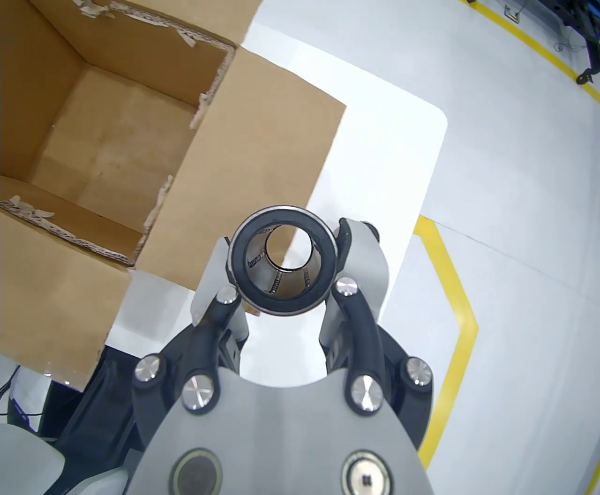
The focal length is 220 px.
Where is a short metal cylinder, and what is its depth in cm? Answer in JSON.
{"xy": [257, 273], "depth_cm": 10.8}
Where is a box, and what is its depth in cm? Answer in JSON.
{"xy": [144, 134], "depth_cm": 34.0}
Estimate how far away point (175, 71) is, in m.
0.276
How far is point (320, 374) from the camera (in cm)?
36.5
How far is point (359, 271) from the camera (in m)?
0.089
